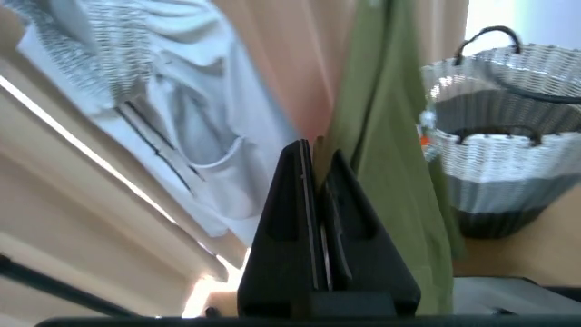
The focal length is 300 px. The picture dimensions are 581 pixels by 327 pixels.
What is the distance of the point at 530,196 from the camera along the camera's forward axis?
673mm

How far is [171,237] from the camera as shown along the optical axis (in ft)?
2.543

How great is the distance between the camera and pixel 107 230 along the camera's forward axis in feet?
2.097

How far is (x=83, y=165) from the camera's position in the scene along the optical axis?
540 mm

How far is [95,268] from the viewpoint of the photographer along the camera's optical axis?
66.2cm

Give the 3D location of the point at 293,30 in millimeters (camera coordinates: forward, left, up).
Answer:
(654, -8, 295)

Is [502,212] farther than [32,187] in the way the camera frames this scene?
Yes

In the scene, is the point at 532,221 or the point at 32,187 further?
the point at 532,221

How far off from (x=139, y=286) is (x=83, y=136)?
44.4 cm

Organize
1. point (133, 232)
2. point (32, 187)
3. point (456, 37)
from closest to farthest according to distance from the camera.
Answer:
point (32, 187) < point (133, 232) < point (456, 37)

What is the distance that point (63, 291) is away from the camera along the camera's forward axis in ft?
1.510

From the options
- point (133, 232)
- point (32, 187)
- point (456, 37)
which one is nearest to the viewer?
point (32, 187)

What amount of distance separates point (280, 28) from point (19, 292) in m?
0.766

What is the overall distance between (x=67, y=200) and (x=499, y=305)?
884 mm

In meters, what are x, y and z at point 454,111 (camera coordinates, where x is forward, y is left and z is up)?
(0.763, -0.427, 0.135)

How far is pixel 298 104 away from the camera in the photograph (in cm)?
77.5

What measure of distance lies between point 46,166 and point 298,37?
552 mm

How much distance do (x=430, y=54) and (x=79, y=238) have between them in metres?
1.081

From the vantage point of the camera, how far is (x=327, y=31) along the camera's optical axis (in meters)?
0.699

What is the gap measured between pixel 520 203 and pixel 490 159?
165 millimetres

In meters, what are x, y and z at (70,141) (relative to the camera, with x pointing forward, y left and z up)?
(0.510, 0.384, 0.038)

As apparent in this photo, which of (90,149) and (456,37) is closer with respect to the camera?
(90,149)

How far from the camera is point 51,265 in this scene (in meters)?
0.590
